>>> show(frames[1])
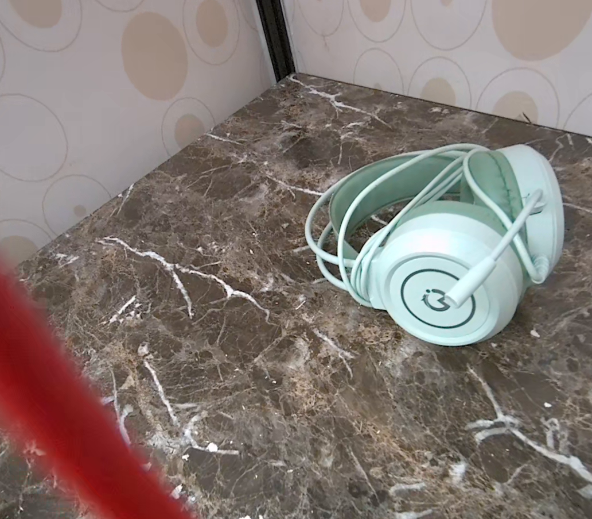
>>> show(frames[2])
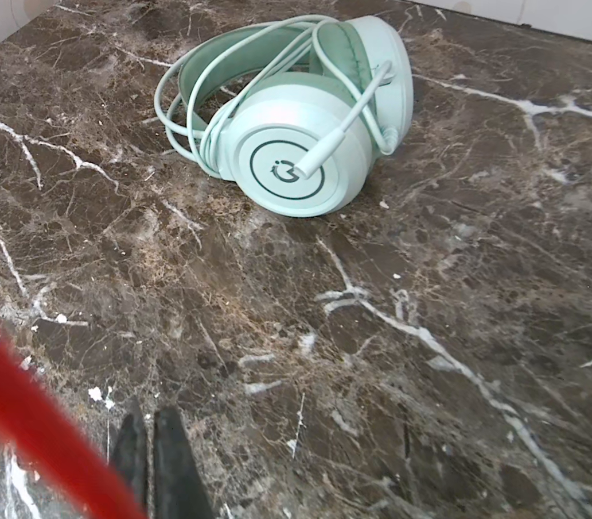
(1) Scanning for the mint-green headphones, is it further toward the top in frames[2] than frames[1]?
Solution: Yes.
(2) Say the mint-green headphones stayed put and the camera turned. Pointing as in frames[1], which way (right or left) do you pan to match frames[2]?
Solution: Right.
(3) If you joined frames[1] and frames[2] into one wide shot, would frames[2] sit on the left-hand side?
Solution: No.
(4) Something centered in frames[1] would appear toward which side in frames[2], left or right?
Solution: Left.
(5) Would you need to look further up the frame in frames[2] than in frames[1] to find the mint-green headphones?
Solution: Yes.
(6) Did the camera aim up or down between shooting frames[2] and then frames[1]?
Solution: Up.
